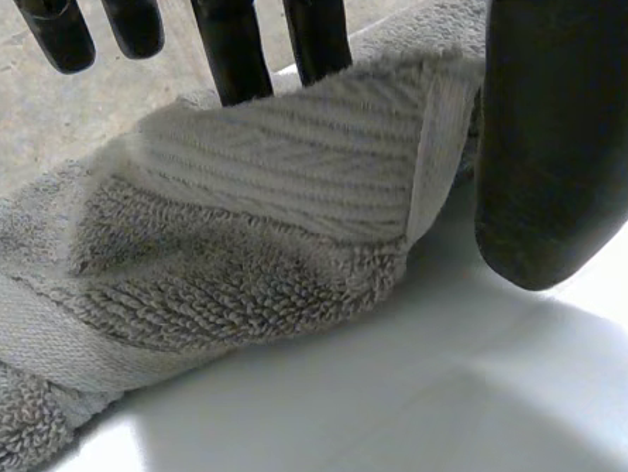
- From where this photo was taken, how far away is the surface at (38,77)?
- about 54.0 cm
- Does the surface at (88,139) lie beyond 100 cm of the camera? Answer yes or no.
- no
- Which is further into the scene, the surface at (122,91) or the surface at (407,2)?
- the surface at (407,2)
